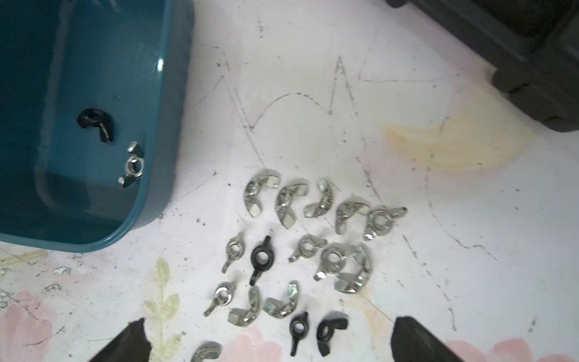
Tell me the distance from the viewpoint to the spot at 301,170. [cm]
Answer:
Around 23.6 cm.
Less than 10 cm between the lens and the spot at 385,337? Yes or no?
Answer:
No.
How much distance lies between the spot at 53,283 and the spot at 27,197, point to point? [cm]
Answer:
Around 8.0 cm.
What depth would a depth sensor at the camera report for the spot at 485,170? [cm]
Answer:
Around 23.2 cm.
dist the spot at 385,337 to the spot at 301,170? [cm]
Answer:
Around 14.7 cm.
